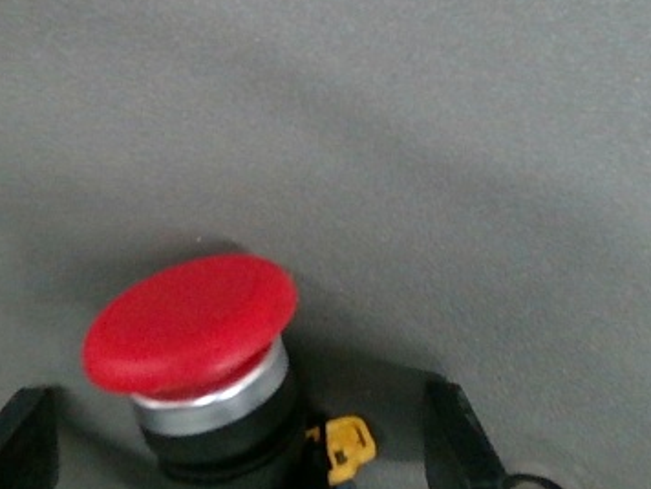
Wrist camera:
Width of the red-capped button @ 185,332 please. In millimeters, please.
Probably around 38 millimeters.

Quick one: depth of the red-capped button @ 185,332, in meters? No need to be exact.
That's 0.12 meters.

